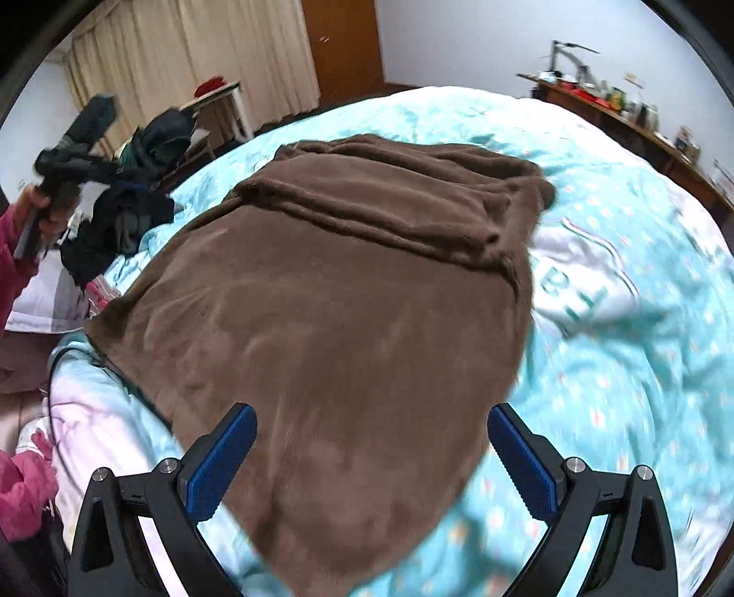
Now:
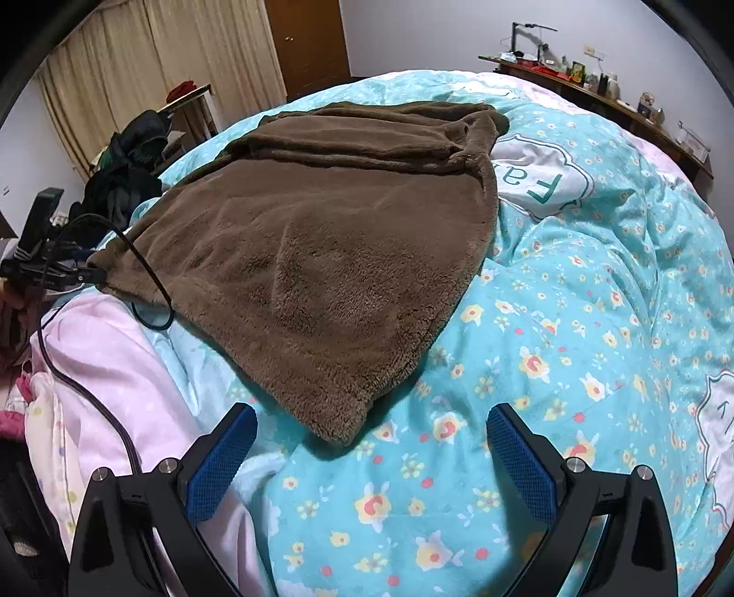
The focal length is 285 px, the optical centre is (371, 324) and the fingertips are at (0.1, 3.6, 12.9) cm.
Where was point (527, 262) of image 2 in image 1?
[545, 413]
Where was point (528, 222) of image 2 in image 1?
[558, 343]
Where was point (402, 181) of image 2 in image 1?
[427, 276]
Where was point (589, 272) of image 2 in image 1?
[605, 436]
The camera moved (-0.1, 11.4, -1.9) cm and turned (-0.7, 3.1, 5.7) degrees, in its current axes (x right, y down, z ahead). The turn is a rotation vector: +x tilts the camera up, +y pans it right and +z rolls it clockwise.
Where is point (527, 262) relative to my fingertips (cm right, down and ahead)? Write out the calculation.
Same point in image 1: (545, 413)
Lens distortion: too large to triangulate
Estimated depth ≈ 22.9 cm
Right of the camera ≈ 14.3 cm
Down from the camera ≈ -5.7 cm
From the fingertips = (right, down, depth) - fingertips = (14.3, -5.7, 22.9) - (0.1, 3.6, 12.9) = (14.2, -9.3, 10.0) cm
If I closed now, would that point be between the fingertips? no
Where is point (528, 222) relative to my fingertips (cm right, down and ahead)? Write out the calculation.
Same point in image 1: (558, 343)
Lens distortion: too large to triangulate
Estimated depth ≈ 26.9 cm
Right of the camera ≈ 17.6 cm
Down from the camera ≈ -11.4 cm
From the fingertips = (right, down, depth) - fingertips = (17.6, -11.4, 26.9) - (0.1, 3.6, 12.9) = (17.5, -15.0, 14.0) cm
If I closed now, would that point be between the fingertips? no
